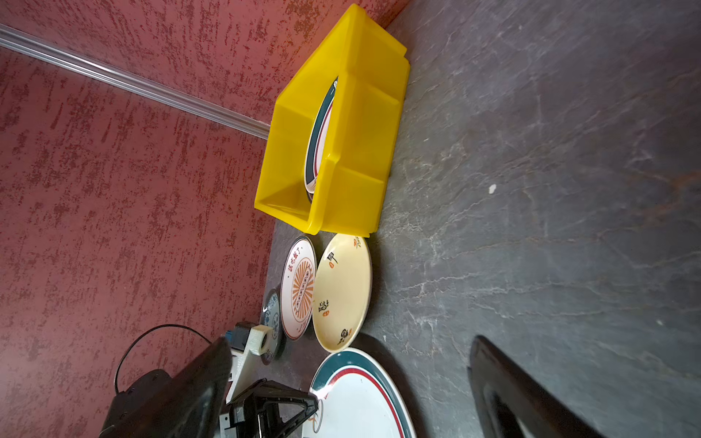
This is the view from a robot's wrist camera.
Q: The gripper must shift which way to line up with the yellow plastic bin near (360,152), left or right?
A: right
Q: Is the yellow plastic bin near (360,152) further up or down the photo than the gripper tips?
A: up
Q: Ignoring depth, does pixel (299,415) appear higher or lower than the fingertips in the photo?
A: lower
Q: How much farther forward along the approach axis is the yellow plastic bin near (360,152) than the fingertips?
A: 22.1cm
